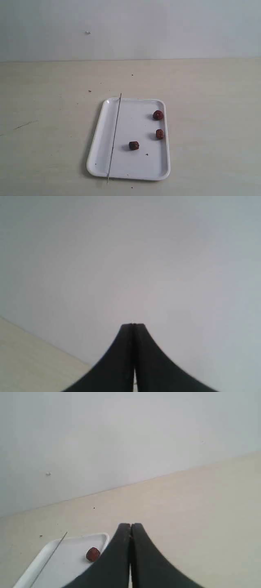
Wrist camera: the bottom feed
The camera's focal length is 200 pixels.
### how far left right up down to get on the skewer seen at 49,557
left by 7.4 inches / down by 10.5 inches

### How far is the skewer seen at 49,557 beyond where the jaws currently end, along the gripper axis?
approx. 11.7 inches

